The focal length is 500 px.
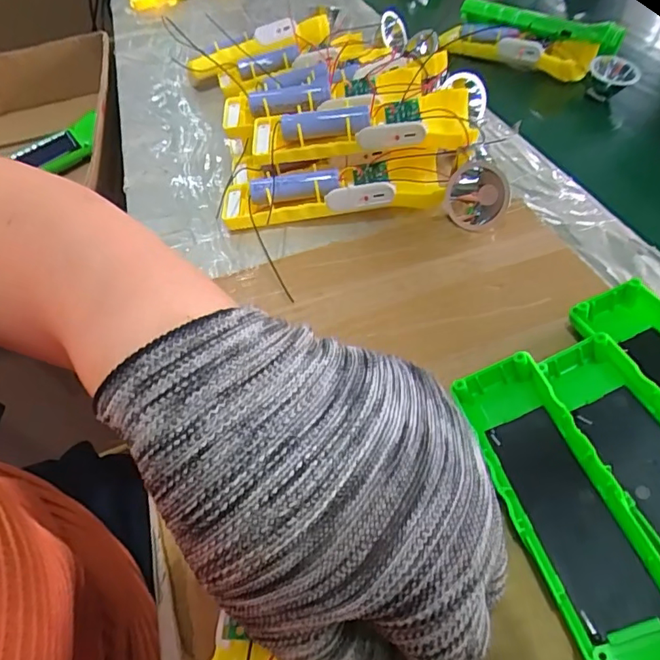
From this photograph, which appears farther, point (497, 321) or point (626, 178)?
point (626, 178)

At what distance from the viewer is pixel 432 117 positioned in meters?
0.35

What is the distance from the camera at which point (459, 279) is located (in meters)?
0.32

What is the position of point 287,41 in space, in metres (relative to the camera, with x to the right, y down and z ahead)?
(-0.046, -0.312, 0.538)

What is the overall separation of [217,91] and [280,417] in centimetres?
50.9

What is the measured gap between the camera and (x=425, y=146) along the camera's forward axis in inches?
14.15

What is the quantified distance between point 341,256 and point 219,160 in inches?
7.59

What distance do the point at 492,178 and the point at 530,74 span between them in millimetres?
245

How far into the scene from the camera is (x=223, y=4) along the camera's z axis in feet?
2.46

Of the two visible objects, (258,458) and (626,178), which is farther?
(626,178)

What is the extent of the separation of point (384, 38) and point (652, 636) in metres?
0.54

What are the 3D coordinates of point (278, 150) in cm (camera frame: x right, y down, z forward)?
(-3.8, -13.2, 36.5)

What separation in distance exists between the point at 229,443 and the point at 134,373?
0.109 ft

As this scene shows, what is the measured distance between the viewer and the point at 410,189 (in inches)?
13.86

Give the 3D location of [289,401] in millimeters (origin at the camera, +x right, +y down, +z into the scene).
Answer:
(-10, 18, 128)

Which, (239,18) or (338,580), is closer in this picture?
(338,580)

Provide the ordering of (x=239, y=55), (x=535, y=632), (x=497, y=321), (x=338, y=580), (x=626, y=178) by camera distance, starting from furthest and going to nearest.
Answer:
1. (x=626, y=178)
2. (x=239, y=55)
3. (x=497, y=321)
4. (x=535, y=632)
5. (x=338, y=580)

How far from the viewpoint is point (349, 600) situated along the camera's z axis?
115 mm

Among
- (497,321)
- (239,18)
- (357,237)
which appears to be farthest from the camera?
(239,18)

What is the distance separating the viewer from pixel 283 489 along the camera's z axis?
0.12 metres

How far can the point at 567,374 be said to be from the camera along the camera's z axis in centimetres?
25.8

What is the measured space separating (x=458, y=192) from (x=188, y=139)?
289 millimetres

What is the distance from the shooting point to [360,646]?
150 millimetres
